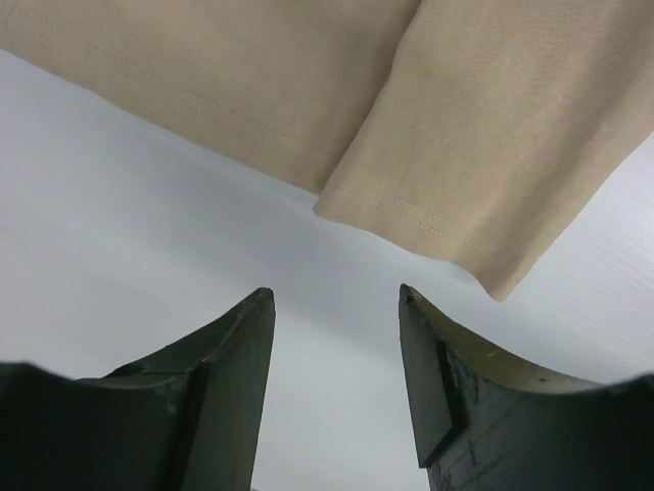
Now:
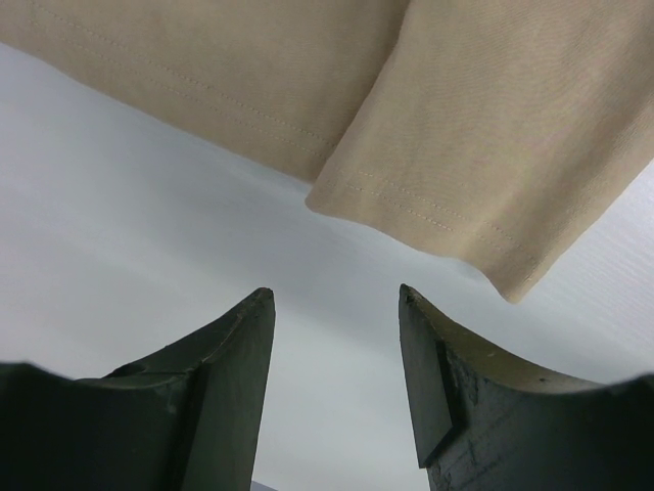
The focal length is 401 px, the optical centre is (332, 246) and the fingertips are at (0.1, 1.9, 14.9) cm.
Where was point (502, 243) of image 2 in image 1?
[488, 247]
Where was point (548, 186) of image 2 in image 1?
[525, 195]
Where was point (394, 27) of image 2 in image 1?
[388, 60]
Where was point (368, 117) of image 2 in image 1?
[367, 135]
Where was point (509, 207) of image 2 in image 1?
[492, 214]
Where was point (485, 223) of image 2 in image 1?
[473, 229]
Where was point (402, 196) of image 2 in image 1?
[397, 205]
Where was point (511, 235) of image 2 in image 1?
[496, 240]
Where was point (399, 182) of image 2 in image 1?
[395, 192]
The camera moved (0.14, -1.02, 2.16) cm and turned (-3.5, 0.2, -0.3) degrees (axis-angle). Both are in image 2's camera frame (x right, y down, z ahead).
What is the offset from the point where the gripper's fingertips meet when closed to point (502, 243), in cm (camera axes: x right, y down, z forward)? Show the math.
Match in image 1: (488, 247)
Lens distortion: small
With the camera's turn undone = (488, 247) rotated by (3.5, -0.2, 0.3) degrees = (487, 223)
Parallax in y = 223 − 243 = -20 px
Pixels from centre = 223 − 246 = -23 px
Depth = (focal length × move down − pixels from centre × move ahead) / parallax = (401 × (-1.02) − (-23) × 2.16) / (-20) = (-409.02 − (-49.68)) / (-20) = -359.34 / (-20) = 18.0 cm
Right of the camera = (x − centre x) × depth / focal length = (502 − 332) × 18.0 / 401 = 7.6 cm
Down from the camera = (y − centre y) × depth / focal length = (243 − 246) × 18.0 / 401 = -0.1 cm
Offset = (right, down, depth) − fingertips = (7.6, -0.1, 18.0) − (0.1, 1.9, 14.9) = (7.5, -2.0, 3.1) cm
Would closing now pinch that exact spot? no
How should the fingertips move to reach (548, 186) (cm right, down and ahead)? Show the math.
Match in image 1: (525, 195)
Lens distortion: small
With the camera's turn undone = (525, 195) rotated by (3.5, -0.2, 0.3) degrees = (525, 171)
Parallax in x = 525 − 548 = -23 px
Pixels from centre = 525 − 332 = 193 px
Depth = (focal length × move right − pixels from centre × move ahead) / parallax = (401 × 0.14 − 193 × 2.16) / (-23) = (56.14 − 416.88) / (-23) = -360.74 / (-23) = 15.7 cm
Right of the camera ≈ 8.6 cm
Down from the camera ≈ -2.4 cm
Offset = (right, down, depth) − fingertips = (8.6, -2.4, 15.7) − (0.1, 1.9, 14.9) = (8.5, -4.3, 0.8) cm
Would closing now pinch that exact spot? no
